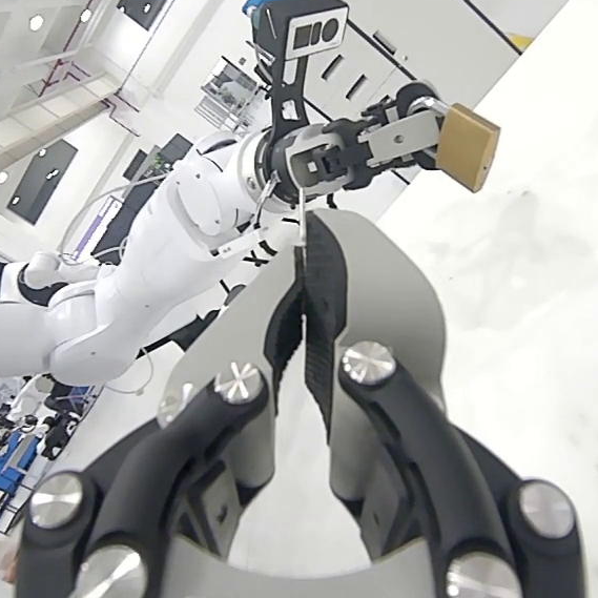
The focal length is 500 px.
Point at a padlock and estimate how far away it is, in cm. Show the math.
Pixel: (469, 146)
Edges: (452, 178), (478, 116)
Span in the image = √((478 − 452)² + (178 − 116)²) = 67 px
Actual span ≈ 3.9 cm
Distance = focal length × actual span / span in the image = 500 × 3.9 / 67 = 29.1 cm
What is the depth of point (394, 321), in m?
0.091
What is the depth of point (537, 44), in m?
0.577
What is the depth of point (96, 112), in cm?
602.5
